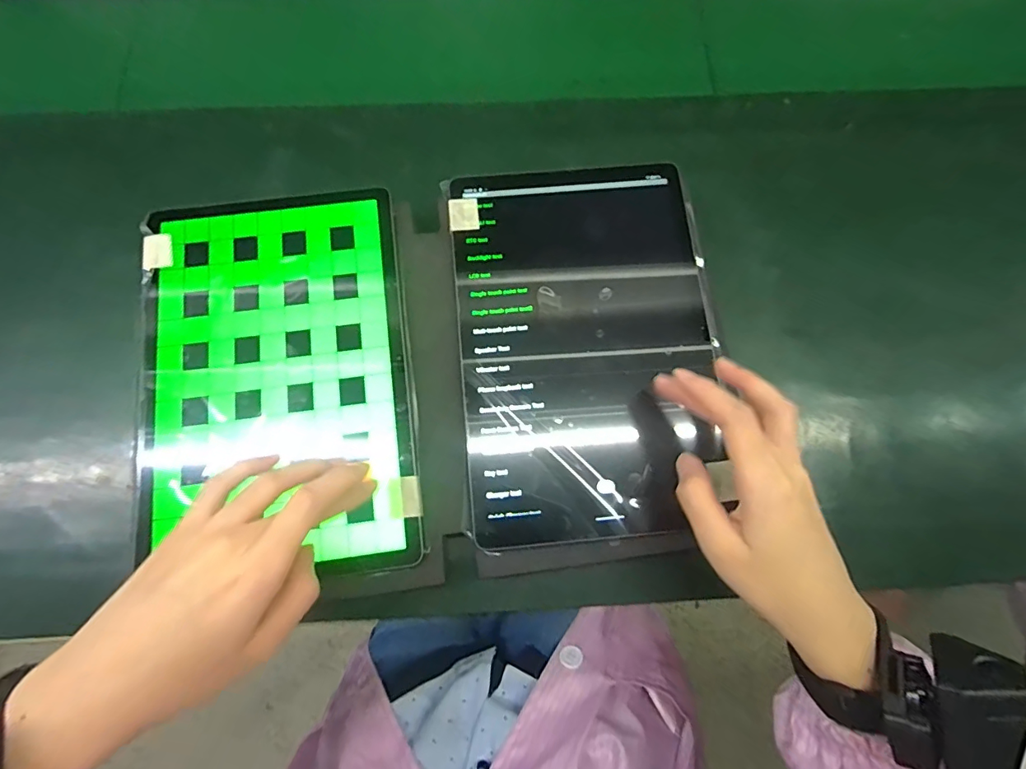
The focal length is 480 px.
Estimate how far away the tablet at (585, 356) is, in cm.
32.0
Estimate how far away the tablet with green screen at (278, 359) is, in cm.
31.0
